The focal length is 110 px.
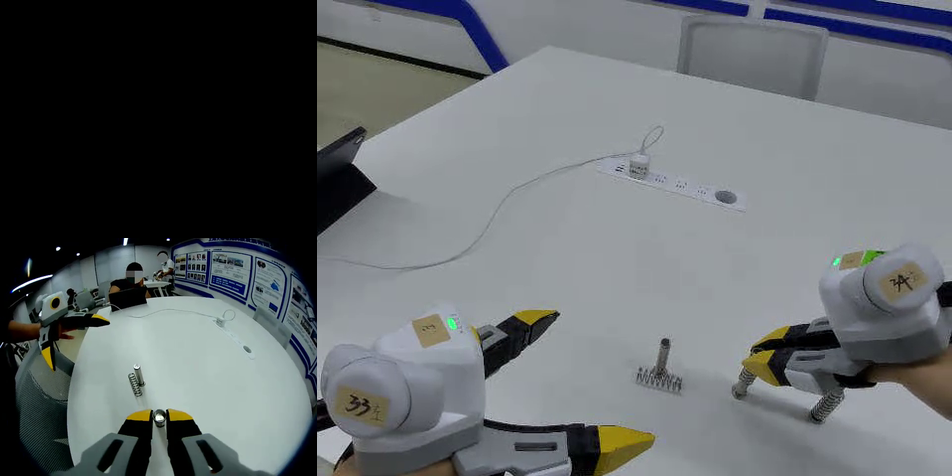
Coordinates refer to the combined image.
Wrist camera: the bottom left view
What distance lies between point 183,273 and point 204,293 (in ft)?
4.322

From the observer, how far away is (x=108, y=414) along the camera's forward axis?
16.6cm

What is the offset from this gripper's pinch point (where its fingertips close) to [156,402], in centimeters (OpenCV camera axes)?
(-1.1, 1.7, 6.3)

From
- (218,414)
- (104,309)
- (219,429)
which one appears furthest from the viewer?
(104,309)

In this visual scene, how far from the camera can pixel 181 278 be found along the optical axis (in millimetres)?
2890

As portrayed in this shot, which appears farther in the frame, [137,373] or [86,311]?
[86,311]

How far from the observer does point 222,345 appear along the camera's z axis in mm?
304

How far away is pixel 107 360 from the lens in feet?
0.864

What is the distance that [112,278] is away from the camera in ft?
9.579

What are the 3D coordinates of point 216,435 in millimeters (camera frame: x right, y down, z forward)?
(103, 136, 135)

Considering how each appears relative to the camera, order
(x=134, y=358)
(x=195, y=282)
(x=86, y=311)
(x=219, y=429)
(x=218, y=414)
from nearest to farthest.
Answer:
(x=219, y=429), (x=218, y=414), (x=134, y=358), (x=86, y=311), (x=195, y=282)

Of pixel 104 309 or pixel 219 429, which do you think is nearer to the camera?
pixel 219 429

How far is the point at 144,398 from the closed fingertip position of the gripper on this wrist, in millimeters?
78

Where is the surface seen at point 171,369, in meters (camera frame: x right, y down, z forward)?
(0.025, 0.020, 0.241)

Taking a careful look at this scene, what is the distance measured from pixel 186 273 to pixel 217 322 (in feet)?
11.675

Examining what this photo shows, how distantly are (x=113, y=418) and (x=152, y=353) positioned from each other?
0.186 m

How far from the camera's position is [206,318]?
0.445 m

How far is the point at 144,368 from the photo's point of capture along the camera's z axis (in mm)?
244

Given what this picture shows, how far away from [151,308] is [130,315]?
0.417ft

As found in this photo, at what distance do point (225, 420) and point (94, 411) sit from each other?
267 mm

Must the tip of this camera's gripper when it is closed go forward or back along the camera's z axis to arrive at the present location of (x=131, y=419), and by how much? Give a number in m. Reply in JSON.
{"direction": "back", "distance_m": 0.049}

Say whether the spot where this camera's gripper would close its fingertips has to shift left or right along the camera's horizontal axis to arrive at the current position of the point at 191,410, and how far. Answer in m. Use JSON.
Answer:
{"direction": "right", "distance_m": 0.054}

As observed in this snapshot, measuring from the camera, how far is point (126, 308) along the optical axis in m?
0.557

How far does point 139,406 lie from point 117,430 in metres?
0.064

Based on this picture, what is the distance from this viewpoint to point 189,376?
0.226m

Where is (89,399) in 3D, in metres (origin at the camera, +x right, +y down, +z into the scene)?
(-0.161, 0.086, 0.183)

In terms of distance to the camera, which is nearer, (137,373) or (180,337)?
(137,373)
